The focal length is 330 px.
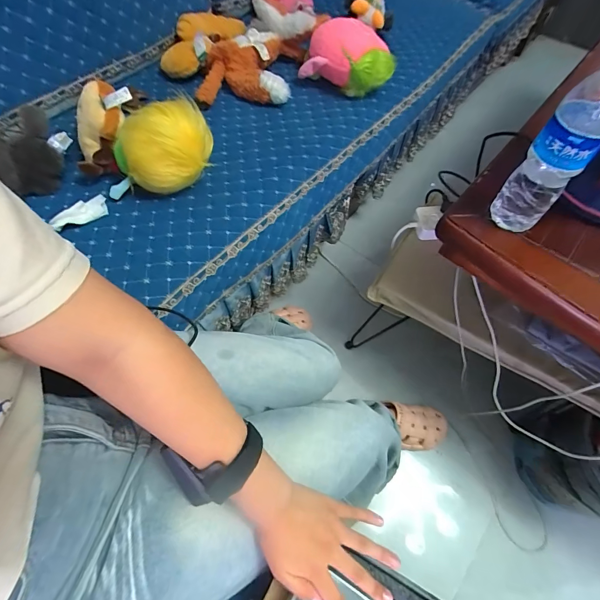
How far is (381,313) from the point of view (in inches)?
38.18

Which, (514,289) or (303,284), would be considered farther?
(303,284)

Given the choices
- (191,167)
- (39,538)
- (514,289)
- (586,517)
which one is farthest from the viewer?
(586,517)

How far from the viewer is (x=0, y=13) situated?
584 millimetres

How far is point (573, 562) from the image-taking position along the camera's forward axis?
69.9cm

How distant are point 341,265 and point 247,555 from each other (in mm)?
869

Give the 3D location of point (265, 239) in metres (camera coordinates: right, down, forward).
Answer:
(-0.070, -0.122, 0.670)

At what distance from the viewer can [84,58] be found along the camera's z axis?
28.01 inches

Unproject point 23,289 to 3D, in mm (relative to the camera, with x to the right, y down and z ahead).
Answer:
(-147, -5, 177)

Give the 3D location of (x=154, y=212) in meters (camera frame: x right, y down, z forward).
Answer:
(-0.268, -0.162, 0.613)

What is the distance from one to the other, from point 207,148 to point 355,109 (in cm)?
39.0

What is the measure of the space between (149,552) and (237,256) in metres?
0.453

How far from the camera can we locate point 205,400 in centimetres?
26.7

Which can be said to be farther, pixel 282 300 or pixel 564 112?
pixel 282 300

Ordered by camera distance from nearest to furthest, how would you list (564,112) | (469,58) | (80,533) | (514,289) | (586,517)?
1. (80,533)
2. (564,112)
3. (514,289)
4. (586,517)
5. (469,58)

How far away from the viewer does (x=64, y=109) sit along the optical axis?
737 millimetres

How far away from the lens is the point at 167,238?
59.1 centimetres

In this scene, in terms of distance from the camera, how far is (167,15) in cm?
80.3

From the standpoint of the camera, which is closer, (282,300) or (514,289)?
(514,289)

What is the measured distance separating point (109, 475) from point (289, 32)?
96.4 cm

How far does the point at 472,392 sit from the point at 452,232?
1.795 feet

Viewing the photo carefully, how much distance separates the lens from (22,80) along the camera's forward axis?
646 mm

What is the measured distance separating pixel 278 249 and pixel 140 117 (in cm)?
33.6
